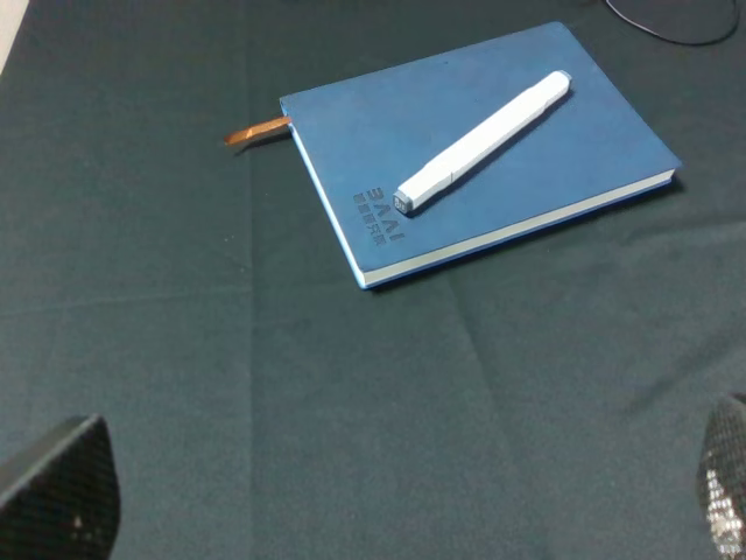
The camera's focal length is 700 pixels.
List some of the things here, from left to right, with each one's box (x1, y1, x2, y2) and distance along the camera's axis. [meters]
1. blue notebook: [280, 22, 681, 288], 0.440 m
2. white marker pen: [393, 71, 571, 215], 0.410 m

